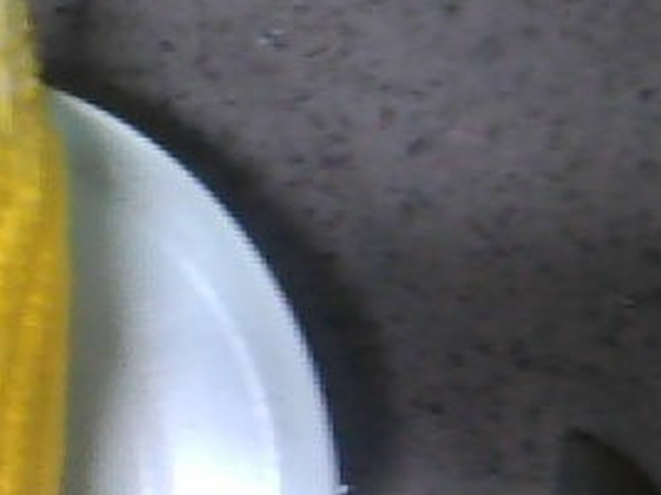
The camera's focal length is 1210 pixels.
> So is the point at (45, 414) further from the camera than 0.11 m, would you say?
(a) No
(b) Yes
b
> Give the depth of the point at (55, 424) relative to the camera.
(a) 0.220 m
(b) 0.454 m
(c) 0.107 m
(d) 0.052 m
a
> What's the camera depth reading for the point at (430, 454)?
(a) 0.067 m
(b) 0.240 m
(c) 0.035 m
(d) 0.126 m
b
> Distance of the point at (201, 407) from the lens?
(a) 0.236 m
(b) 0.136 m
a
> What is the distance between the camera and the point at (267, 28)?
(a) 0.437 m
(b) 0.079 m
(c) 0.140 m
(d) 0.247 m
d
> In this picture, how far from the camera is the point at (277, 454)?
(a) 0.228 m
(b) 0.138 m
(c) 0.378 m
a
> I need the actual distance from the point at (267, 28) to the point at (55, 424), not the on-screen one.
(a) 0.090 m
(b) 0.063 m
a
